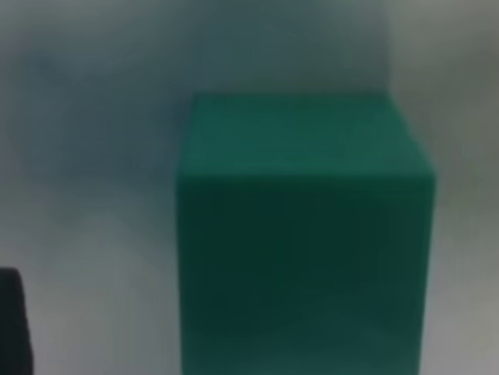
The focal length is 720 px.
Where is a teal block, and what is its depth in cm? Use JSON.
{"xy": [305, 191], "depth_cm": 11.6}
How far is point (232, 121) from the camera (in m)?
0.140
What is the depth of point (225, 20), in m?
0.148
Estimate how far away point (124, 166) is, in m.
0.157
